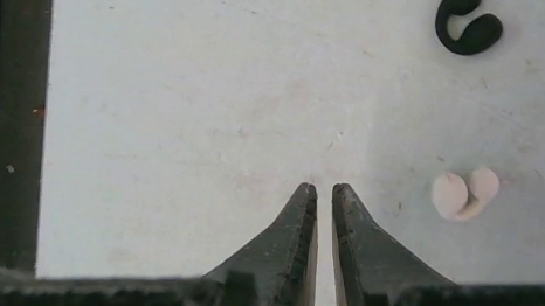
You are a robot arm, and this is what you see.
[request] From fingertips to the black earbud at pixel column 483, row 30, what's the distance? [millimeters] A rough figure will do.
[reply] 95 mm
